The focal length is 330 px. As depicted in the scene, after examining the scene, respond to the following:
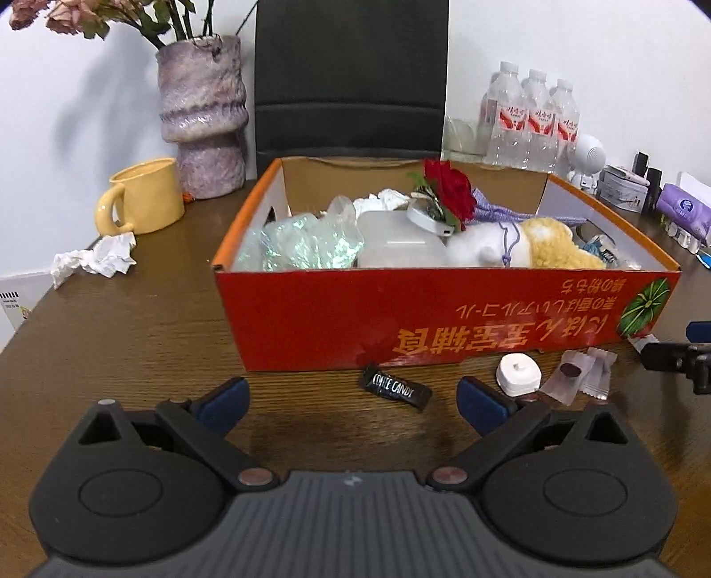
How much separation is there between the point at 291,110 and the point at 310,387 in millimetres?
354

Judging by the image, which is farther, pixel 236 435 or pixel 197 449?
pixel 236 435

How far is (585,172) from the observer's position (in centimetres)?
49.2

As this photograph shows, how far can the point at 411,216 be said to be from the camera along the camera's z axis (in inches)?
9.51

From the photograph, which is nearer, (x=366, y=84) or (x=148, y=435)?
(x=148, y=435)

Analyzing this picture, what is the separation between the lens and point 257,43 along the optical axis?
315mm

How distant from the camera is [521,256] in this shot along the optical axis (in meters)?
0.217

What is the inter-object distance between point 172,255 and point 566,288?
337 mm

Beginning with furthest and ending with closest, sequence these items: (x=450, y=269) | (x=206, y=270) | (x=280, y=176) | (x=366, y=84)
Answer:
(x=366, y=84) → (x=280, y=176) → (x=206, y=270) → (x=450, y=269)

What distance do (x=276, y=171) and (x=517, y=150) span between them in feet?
1.381

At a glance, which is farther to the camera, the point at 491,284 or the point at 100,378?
the point at 100,378

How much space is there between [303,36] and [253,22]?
135 millimetres

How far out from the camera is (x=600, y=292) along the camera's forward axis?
161mm

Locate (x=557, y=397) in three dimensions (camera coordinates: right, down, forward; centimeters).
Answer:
(11.8, 5.8, 16.0)

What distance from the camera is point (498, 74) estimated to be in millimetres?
422

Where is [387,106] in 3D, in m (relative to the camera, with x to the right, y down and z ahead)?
(0.044, -0.246, 0.377)

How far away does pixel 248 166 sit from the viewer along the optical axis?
0.492 metres

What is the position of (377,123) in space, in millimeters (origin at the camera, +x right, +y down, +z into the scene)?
(32, -228, 390)

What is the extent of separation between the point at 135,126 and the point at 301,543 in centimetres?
64.4

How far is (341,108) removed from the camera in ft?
1.236

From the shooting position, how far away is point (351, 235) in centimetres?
21.1

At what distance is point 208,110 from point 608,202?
0.760 m

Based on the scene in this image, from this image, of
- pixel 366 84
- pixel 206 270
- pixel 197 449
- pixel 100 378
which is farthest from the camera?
pixel 366 84
